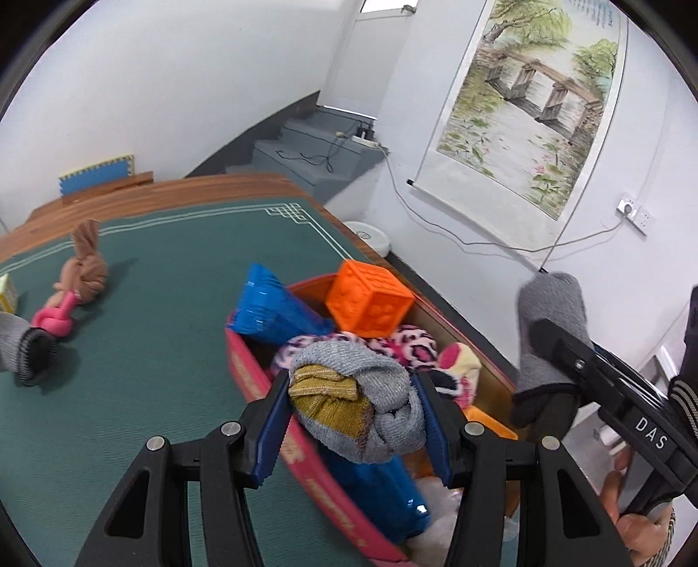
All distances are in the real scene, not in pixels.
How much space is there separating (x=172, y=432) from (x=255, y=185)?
21.40 inches

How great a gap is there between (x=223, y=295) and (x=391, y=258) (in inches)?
52.78

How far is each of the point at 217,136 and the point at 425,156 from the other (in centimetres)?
142.7

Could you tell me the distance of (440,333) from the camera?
0.815 feet

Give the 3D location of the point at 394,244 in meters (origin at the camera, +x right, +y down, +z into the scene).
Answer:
(0.233, -0.362, 1.491)

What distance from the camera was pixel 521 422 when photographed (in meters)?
0.123

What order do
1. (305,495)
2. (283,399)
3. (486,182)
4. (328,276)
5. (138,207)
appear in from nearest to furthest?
(283,399) → (305,495) → (328,276) → (138,207) → (486,182)

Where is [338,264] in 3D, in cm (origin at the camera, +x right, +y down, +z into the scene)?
(-2.2, -6.2, 38.4)

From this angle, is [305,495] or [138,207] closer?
[305,495]

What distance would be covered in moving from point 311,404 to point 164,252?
0.339 metres

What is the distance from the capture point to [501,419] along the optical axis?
0.686 ft

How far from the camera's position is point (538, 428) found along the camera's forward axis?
107 mm

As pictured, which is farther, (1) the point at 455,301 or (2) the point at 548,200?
(1) the point at 455,301

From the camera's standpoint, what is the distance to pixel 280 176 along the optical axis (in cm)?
62.3

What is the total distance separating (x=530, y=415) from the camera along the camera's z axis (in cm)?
11.8

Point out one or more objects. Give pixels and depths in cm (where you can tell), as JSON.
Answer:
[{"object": "red box", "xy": [262, 384]}, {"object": "orange cube", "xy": [369, 301], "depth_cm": 22.5}]

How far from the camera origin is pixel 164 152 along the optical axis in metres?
1.253

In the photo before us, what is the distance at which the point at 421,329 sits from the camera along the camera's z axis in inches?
10.26
